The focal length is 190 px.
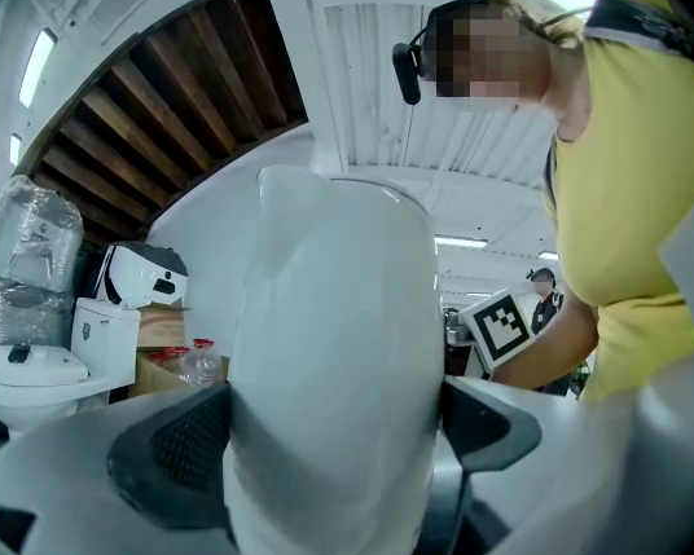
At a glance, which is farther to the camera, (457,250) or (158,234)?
(457,250)

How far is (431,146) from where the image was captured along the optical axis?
176.7 centimetres

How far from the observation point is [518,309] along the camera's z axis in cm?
17.0

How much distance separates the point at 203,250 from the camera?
1.341 meters

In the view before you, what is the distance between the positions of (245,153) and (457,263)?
455.3cm

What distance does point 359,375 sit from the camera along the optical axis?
0.059 metres

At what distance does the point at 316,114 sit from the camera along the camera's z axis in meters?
1.335

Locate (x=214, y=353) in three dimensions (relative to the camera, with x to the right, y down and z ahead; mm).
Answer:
(-831, 477, 1027)

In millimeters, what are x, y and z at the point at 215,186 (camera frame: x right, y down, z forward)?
(-1218, -864, 1528)

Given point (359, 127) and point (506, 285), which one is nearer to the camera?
point (359, 127)

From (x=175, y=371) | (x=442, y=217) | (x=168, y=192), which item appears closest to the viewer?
(x=175, y=371)

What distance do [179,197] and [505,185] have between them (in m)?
3.558

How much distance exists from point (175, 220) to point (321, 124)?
161.4 cm

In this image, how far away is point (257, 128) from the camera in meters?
1.371

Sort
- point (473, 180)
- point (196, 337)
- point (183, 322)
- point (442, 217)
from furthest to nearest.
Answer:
point (442, 217) → point (473, 180) → point (196, 337) → point (183, 322)

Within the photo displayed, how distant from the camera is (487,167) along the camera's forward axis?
1.822 metres

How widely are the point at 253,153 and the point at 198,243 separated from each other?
1.018 m

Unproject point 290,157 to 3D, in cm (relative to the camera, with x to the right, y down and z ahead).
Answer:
(-49.0, -107.6, 155.0)

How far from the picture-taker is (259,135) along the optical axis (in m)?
1.430

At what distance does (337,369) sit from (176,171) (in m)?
2.166

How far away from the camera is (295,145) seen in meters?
1.594

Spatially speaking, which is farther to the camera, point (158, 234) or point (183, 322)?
point (158, 234)

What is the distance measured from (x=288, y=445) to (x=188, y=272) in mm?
1761
